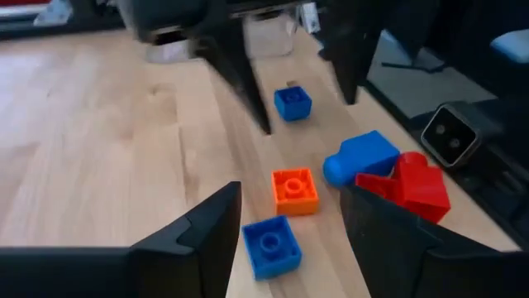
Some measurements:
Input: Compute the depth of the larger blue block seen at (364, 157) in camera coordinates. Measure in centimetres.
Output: about 22.0 cm
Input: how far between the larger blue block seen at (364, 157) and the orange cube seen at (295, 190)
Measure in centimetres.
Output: about 6.3 cm
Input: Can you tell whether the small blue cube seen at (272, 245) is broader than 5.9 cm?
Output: nope
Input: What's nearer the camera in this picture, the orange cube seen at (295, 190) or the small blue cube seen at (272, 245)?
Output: the small blue cube
